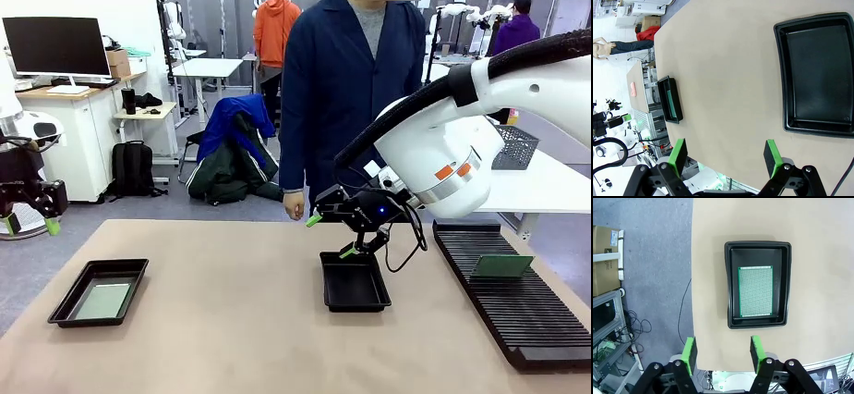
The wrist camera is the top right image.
Going straight from the empty tray near column 819, row 74 to pixel column 675, row 109 covers 47.9cm.
In this image, the depth of pixel column 813, row 117 is roughly 22.7cm.
The real-world distance between pixel column 709, row 50 and pixel column 656, row 182 is approximately 35.3cm.
The empty tray near column 819, row 74 appears at a camera distance of 20.5cm.
The segment joining pixel column 699, row 16 and pixel column 813, row 117 has a length of 39.5cm.
Pixel column 675, row 109 is at a depth of 52.9cm.
